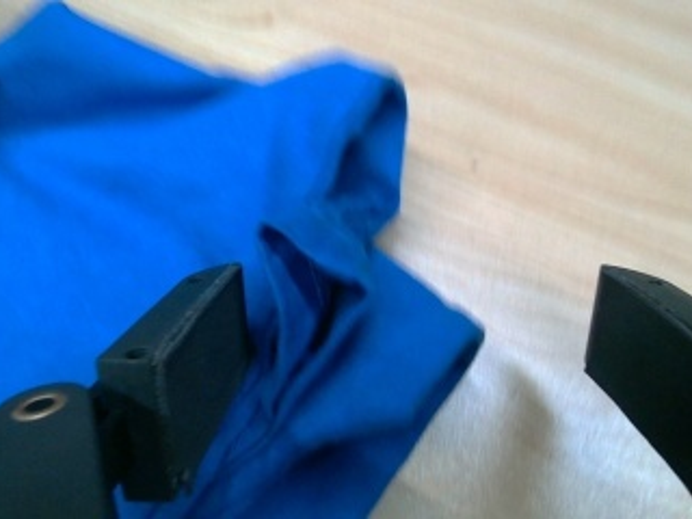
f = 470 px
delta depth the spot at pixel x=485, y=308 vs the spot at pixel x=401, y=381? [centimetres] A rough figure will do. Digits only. 3
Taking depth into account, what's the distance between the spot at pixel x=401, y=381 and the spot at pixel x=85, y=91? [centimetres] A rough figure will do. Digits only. 12
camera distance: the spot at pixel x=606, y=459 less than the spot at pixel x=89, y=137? Yep
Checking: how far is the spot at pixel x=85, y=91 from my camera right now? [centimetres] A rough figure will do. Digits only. 13
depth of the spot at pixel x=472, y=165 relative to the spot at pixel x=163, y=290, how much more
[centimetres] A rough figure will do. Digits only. 4
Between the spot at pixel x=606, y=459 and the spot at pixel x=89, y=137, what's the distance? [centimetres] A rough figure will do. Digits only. 15
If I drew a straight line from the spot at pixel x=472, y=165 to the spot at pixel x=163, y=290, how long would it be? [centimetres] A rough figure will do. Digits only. 10
